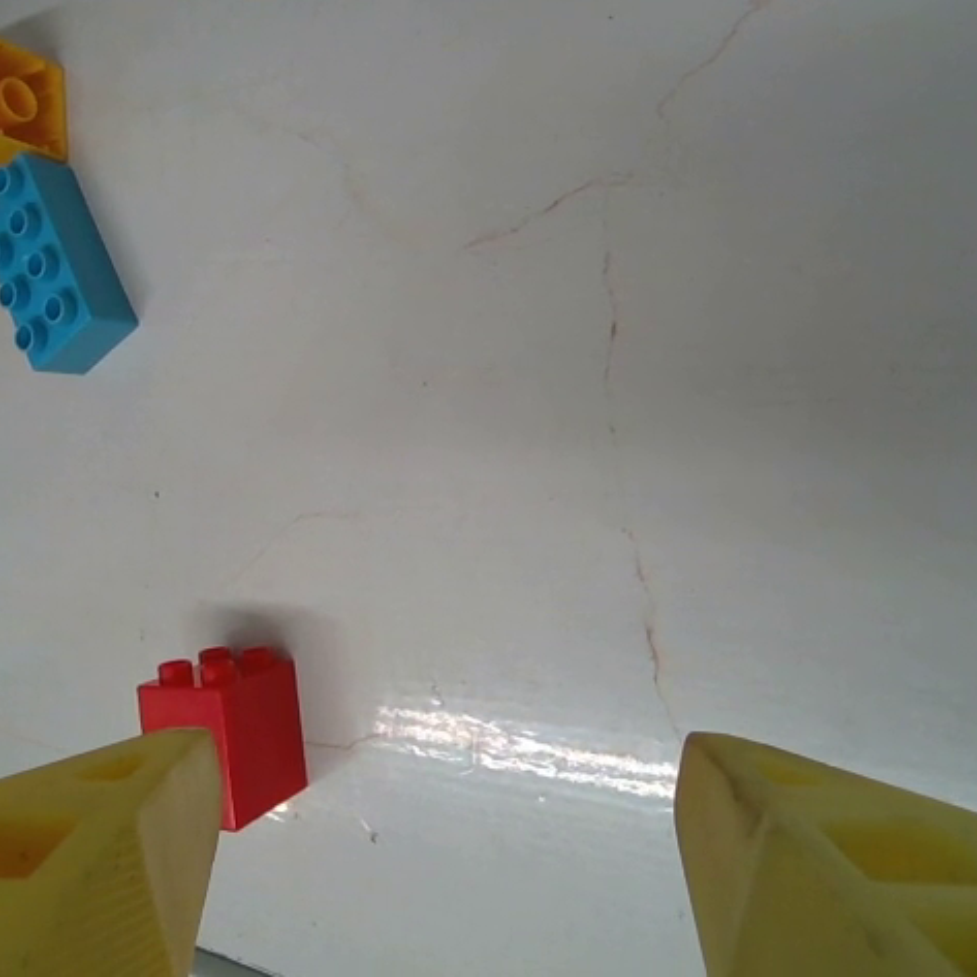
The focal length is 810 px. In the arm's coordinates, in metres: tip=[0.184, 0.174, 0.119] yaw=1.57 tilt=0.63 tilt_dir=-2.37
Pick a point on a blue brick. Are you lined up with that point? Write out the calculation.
Blue brick: at (50, 265)
Going straight down, the gripper lands at: (655, 612)
Offset right in the picture: about -0.179 m
Offset up in the picture: about 0.095 m
Picture right, in the arm's axes = (cos(yaw), sin(yaw)) = (cos(1.57), sin(1.57)) = (0.001, 1.000)
Picture up, in the arm's axes = (-sin(yaw), cos(yaw)) = (-1.000, 0.001)
Move = offset right * picture right + offset up * picture up = -0.179 * (0.001, 1.000) + 0.095 * (-1.000, 0.001) = (-0.095, -0.179) m
New position = tip + move = (0.184, 0.174) + (-0.095, -0.179) = (0.089, -0.005) m
Length of the move = sqrt((-0.095)^2 + (-0.179)^2) = 0.203 m
Lined up (within 0.02 m)? 0.203 >= 0.02, so no
